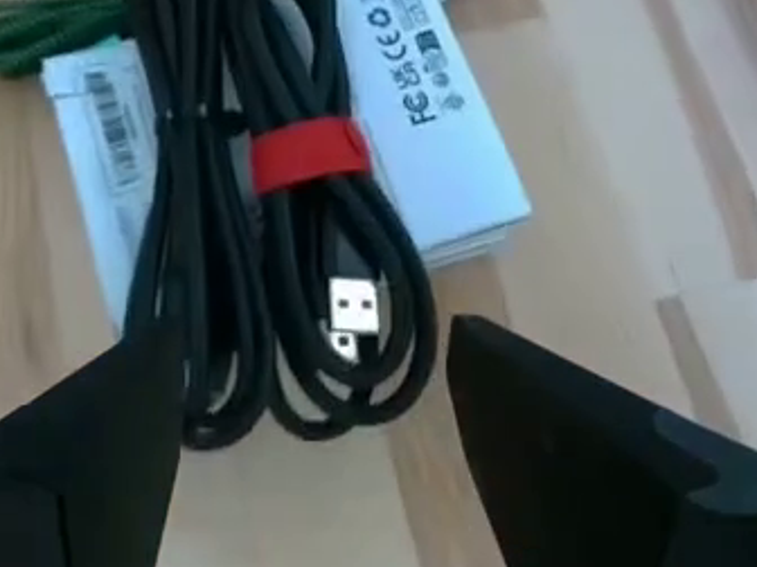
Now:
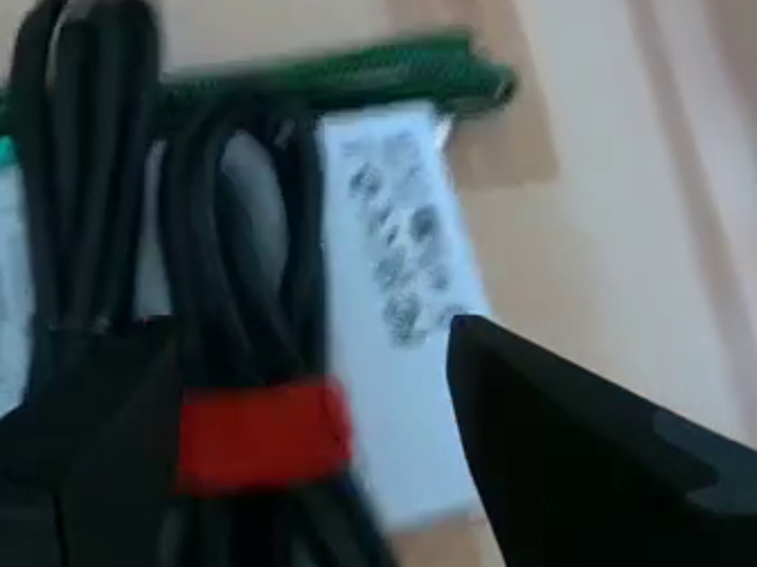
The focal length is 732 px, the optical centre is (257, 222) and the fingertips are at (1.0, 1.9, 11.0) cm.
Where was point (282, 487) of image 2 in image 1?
[320, 179]
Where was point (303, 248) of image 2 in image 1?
[323, 37]
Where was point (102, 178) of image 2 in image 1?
[191, 21]
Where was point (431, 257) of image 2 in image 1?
[434, 66]
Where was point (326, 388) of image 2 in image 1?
[349, 124]
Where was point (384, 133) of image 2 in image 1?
out of view
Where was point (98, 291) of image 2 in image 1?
[198, 91]
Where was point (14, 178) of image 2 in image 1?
[129, 49]
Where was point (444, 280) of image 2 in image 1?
[446, 80]
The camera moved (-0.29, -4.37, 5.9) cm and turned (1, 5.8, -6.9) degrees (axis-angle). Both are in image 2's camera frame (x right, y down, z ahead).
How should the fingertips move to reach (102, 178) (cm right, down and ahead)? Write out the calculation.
In image 1: (191, 21)
Lens distortion: small
Corrected for the turn = (191, 21) rotated by (-1, -5.8, 6.9) degrees = (140, 21)
Parallax in y = 21 - 178 = -157 px
Pixels from centre = 21 - 222 = -201 px
Depth = (focal length * move down - pixels from centre * move ahead) / parallax = (732 * (-4.37) - (-201) * 5.9) / (-157) = (-3198.84 - (-1185.9)) / (-157) = -2012.94 / (-157) = 12.8 cm
Right of the camera = (x - centre x) * depth / focal length = (102 - 257) * 12.8 / 732 = -2.7 cm
Down from the camera = (y - centre y) * depth / focal length = (178 - 222) * 12.8 / 732 = -0.8 cm
From the fingertips = (right, down, depth) - fingertips = (-2.7, -0.8, 12.8) - (1.0, 1.9, 11.0) = (-3.7, -2.7, 1.8) cm
Between the fingers? no
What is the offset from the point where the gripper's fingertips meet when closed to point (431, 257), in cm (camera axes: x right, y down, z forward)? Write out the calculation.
In image 1: (434, 66)
Lens distortion: small
Corrected for the turn = (434, 66) rotated by (-1, -5.8, 6.9) degrees = (373, 100)
Parallax in y = 100 - 257 = -157 px
Pixels from centre = 100 - 222 = -122 px
Depth = (focal length * move down - pixels from centre * move ahead) / parallax = (732 * (-4.37) - (-122) * 5.9) / (-157) = (-3198.84 - (-719.8)) / (-157) = -2479.04 / (-157) = 15.8 cm
Right of the camera = (x - centre x) * depth / focal length = (431 - 257) * 15.8 / 732 = 3.8 cm
Down from the camera = (y - centre y) * depth / focal length = (257 - 222) * 15.8 / 732 = 0.8 cm
From the fingertips = (right, down, depth) - fingertips = (3.8, 0.8, 15.8) - (1.0, 1.9, 11.0) = (2.8, -1.1, 4.8) cm
Between the fingers? no
